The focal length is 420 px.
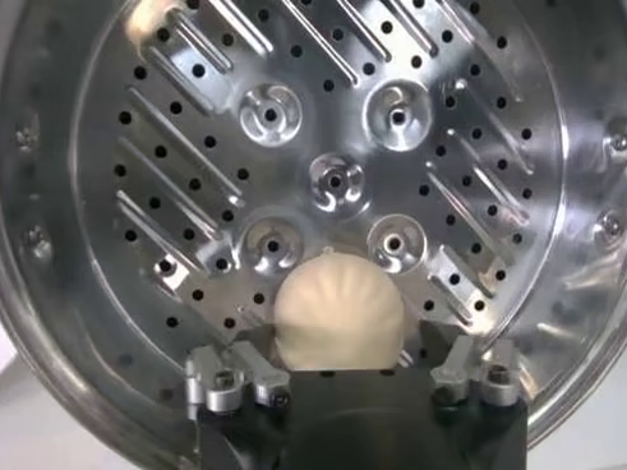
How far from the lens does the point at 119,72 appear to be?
224mm

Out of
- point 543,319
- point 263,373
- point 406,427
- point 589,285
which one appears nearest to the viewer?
point 406,427

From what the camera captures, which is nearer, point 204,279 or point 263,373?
point 263,373

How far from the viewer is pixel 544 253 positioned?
0.824ft

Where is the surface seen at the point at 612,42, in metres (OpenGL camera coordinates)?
(0.142, 0.092, -0.192)

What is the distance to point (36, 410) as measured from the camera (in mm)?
404

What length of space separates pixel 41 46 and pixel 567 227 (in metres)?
0.28

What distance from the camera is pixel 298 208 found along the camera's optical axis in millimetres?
244

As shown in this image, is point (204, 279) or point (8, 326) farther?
point (204, 279)

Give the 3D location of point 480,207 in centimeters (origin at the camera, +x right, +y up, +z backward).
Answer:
(10.3, 1.7, -25.2)

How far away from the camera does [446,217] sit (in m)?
0.25

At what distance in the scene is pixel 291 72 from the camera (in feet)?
0.77

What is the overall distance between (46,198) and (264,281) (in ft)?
0.38

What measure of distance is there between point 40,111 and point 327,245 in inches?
6.04

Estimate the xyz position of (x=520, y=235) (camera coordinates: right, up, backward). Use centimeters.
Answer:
(13.0, 0.0, -25.6)

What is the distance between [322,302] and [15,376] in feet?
1.11

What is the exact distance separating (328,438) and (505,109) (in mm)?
208

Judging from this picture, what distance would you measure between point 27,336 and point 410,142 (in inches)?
8.18

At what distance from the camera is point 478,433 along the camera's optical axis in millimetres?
132

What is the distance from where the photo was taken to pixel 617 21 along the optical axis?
0.18 meters

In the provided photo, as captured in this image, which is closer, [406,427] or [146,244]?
[406,427]

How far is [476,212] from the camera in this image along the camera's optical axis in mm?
252

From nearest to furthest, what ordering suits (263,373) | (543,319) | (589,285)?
(263,373) < (589,285) < (543,319)
